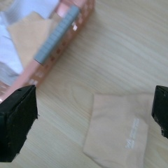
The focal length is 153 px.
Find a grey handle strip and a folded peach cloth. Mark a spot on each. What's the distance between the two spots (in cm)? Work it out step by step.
Grey handle strip: pixel (57, 34), depth ≈ 17.2 cm
Folded peach cloth: pixel (118, 129), depth ≈ 23.1 cm
Gap across the image ≈ 15.0 cm
Depth gap = 23.1 − 17.2 = 5.9 cm
Distance = √(gap across the image² + depth gap²) = √(15.0² + 5.9²) = 16.1 cm
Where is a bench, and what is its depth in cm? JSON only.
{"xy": [160, 42], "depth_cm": 24.4}
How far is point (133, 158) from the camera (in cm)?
22.4
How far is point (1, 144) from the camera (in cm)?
6.4
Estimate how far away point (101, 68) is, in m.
0.25
